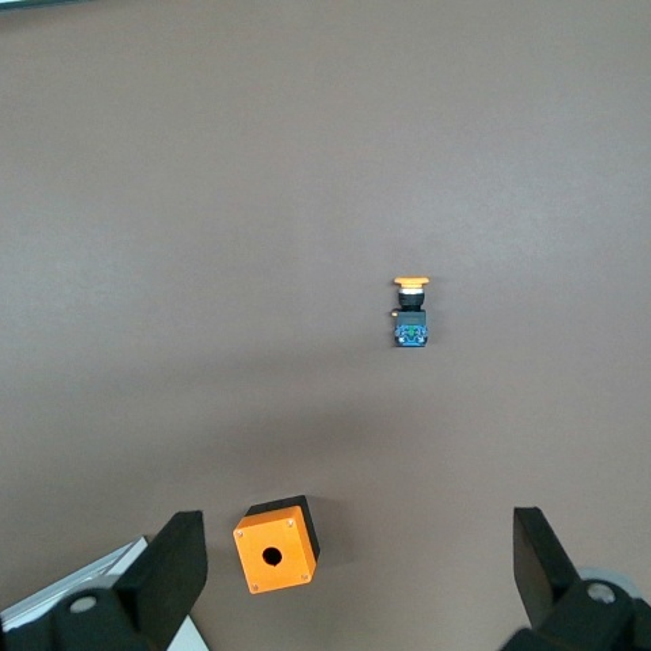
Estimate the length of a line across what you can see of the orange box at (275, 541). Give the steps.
True size ≈ 9.3 cm
Opposite edges: (267, 504), (286, 586)
Apparent size = sqrt((286 - 267)^2 + (586 - 504)^2) = 84 px
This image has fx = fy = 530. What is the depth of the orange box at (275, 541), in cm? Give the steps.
Depth = focal length * true size / apparent size = 530 * 9.3 / 84 = 58.7 cm
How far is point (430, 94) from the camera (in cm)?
58.0
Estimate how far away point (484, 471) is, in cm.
62.3
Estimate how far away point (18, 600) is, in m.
0.663
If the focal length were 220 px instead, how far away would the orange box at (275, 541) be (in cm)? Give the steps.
Depth = focal length * true size / apparent size = 220 * 9.3 / 84 = 24.4 cm
